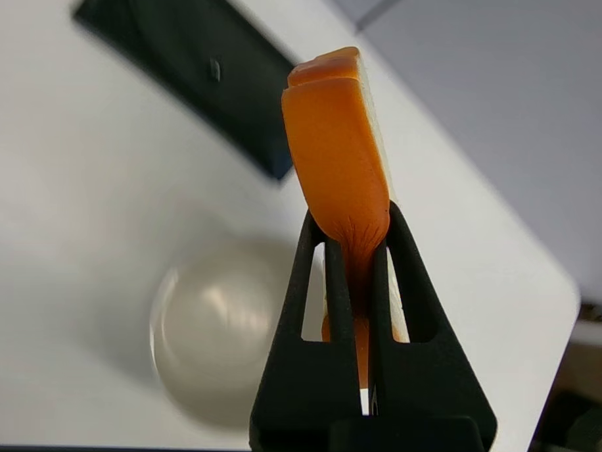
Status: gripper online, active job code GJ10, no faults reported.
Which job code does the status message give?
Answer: The active job code is GJ10.
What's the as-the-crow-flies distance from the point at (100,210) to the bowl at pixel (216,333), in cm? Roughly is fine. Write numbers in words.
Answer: Eleven centimetres
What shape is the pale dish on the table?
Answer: Round
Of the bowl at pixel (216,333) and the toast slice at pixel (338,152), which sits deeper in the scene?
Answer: The bowl
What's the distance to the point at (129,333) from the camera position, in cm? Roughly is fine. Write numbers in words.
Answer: Twenty-seven centimetres
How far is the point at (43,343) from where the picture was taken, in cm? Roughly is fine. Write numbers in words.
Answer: Twenty-five centimetres
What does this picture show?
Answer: A black gripper holds a squeezed, soft-looking orange-brown and white item, like a slice of bread, above a white table with a pale round dish and a dark object on it.
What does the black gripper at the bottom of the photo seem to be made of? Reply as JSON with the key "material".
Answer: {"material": "plastic"}
